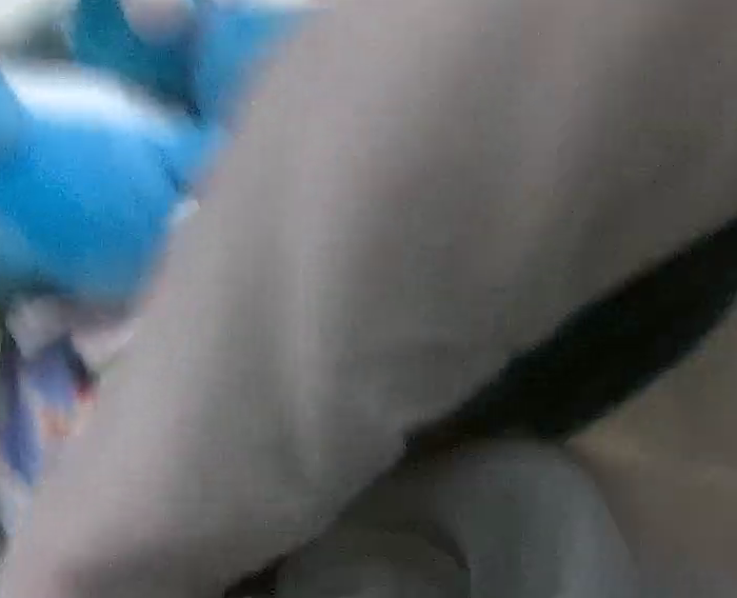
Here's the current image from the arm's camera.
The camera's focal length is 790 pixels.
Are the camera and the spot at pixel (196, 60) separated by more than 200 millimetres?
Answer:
Yes
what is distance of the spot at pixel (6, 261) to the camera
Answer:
About 41.0 centimetres
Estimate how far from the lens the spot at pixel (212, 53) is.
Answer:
About 44.0 centimetres
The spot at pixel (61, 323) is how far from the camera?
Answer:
About 41.4 centimetres
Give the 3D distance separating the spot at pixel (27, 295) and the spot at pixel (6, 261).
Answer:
About 2.3 centimetres
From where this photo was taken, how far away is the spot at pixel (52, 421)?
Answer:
About 41.2 centimetres
